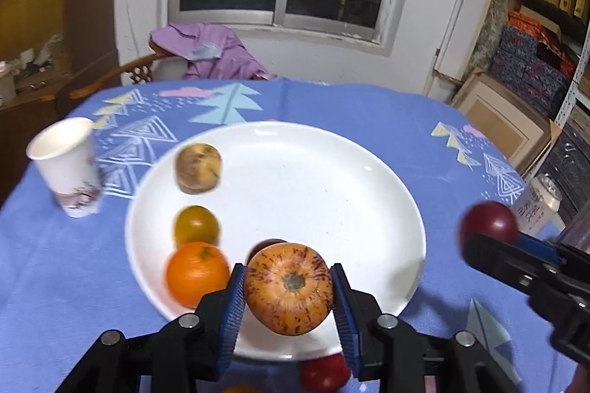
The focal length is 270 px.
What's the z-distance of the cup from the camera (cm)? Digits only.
16.1
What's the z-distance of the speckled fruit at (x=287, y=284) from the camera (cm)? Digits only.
10.1
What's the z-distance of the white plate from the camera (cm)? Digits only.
27.9
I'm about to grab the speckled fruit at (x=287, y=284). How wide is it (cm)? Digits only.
3.6
